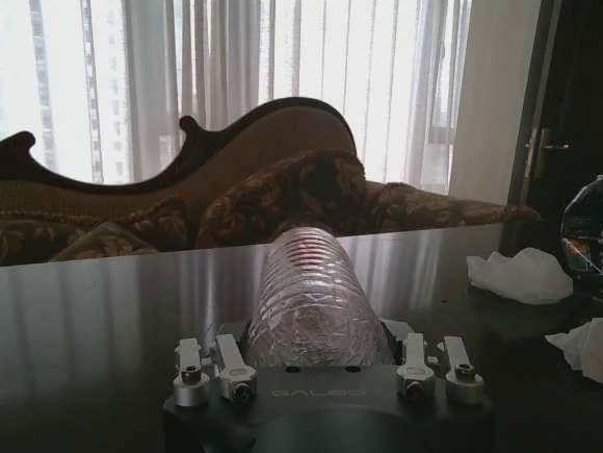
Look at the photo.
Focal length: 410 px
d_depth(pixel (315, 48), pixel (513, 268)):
210 centimeters
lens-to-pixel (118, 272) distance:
36 centimeters
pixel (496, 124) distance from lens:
218 centimeters
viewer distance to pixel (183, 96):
212 centimeters
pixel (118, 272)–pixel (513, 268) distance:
34 centimeters
